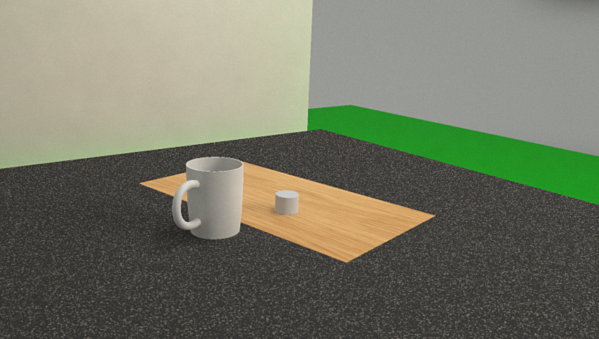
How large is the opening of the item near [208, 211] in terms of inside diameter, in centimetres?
roughly 6.9 centimetres
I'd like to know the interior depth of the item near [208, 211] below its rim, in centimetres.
roughly 8.1 centimetres
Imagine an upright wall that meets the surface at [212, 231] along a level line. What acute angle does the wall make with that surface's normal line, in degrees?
roughly 84°
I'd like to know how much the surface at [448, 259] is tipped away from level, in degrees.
roughly 0°
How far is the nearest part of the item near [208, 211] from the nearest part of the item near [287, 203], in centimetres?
roughly 7.0 centimetres
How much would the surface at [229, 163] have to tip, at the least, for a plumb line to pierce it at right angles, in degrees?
roughly 90°
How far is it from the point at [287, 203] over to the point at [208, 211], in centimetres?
roughly 13.8 centimetres
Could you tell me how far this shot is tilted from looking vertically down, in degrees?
roughly 74°
